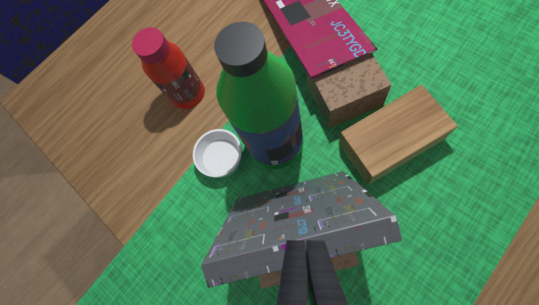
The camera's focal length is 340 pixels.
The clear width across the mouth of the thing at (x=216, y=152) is 0.05 m.
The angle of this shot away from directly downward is 20°.
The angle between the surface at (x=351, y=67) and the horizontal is 0°.
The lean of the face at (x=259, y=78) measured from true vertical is 25°.
